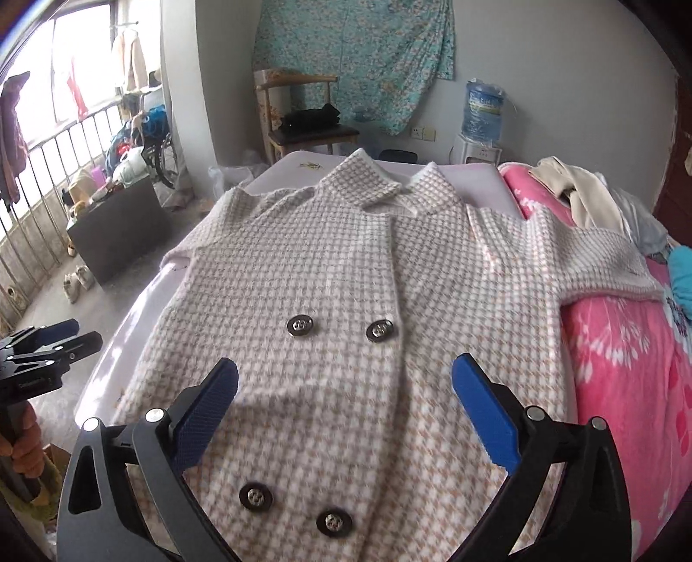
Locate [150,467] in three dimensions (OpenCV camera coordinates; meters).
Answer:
(-0.049, 0.046, 0.042)

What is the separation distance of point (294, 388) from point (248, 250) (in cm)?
21.8

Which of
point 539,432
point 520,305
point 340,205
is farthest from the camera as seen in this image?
point 340,205

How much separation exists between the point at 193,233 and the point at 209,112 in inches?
50.34

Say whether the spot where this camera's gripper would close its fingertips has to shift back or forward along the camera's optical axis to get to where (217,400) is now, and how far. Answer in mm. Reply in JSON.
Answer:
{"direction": "back", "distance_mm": 41}

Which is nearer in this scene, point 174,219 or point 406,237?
point 406,237

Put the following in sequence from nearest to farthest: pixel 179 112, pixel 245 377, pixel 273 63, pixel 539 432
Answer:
pixel 539 432
pixel 245 377
pixel 179 112
pixel 273 63

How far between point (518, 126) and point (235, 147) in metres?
1.89

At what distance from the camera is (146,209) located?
1.06 meters

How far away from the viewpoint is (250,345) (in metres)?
0.26

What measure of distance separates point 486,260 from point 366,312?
0.19 m

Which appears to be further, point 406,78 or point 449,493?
point 406,78

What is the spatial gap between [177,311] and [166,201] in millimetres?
1695

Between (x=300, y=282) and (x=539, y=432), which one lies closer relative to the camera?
(x=539, y=432)

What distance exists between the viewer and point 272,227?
392 mm

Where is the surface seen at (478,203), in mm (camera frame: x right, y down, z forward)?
(259, -158, 443)

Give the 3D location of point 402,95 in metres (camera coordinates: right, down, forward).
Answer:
(0.381, -1.235, 1.370)

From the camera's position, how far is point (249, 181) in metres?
1.34

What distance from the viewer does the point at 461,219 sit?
0.39m

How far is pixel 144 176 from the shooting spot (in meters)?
0.99

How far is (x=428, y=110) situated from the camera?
4.611 feet

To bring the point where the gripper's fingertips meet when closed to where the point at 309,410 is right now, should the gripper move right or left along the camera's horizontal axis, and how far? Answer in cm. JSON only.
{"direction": "left", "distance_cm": 2.8}

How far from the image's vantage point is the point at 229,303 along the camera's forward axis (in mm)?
292

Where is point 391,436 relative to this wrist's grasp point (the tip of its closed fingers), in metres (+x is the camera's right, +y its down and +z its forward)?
(0.038, 0.084, 0.058)

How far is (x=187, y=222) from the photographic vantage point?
1.36 meters

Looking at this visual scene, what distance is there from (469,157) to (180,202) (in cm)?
189.9

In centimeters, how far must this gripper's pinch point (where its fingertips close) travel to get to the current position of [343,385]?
9.7
